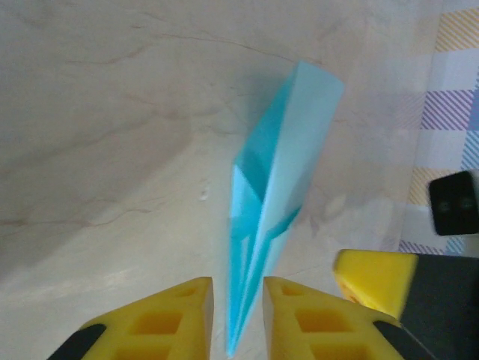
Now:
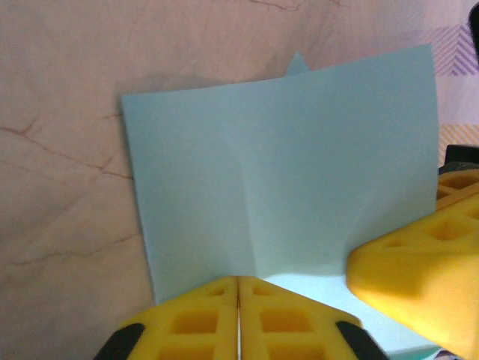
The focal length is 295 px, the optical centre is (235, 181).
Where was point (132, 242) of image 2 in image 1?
[228, 136]
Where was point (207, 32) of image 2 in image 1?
[262, 66]
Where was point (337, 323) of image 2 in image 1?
on the gripper
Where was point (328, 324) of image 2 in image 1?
on the gripper
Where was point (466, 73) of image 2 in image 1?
[434, 128]
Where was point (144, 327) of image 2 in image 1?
on the gripper
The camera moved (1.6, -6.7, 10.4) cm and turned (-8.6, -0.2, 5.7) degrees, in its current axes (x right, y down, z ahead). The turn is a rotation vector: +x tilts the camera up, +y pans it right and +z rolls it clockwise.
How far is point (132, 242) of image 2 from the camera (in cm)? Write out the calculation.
In image 1: (228, 136)
Lens distortion: small
Corrected for the turn = (228, 136) rotated by (8.6, 0.2, -5.7) degrees = (222, 90)
Shift in y = 90 - 242 = -152 px
Pixels from centre = 90 - 181 = -91 px
Depth = (focal length * move down - pixels from centre * move ahead) / shift = (295 * (-6.7) - (-91) * 10.4) / (-152) = (-1976.5 - (-946.4)) / (-152) = -1030.1 / (-152) = 6.8 cm
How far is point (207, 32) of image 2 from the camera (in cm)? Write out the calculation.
In image 1: (262, 66)
Lens distortion: small
Corrected for the turn = (262, 66) rotated by (8.6, 0.2, -5.7) degrees = (250, 9)
Shift in x = 250 - 207 = 43 px
Pixels from centre = 250 - 235 = 15 px
Depth = (focal length * move right - pixels from centre * move ahead) / shift = (295 * 1.6 - 15 * 10.4) / 43 = (472 - 156) / 43 = 316 / 43 = 7.3 cm
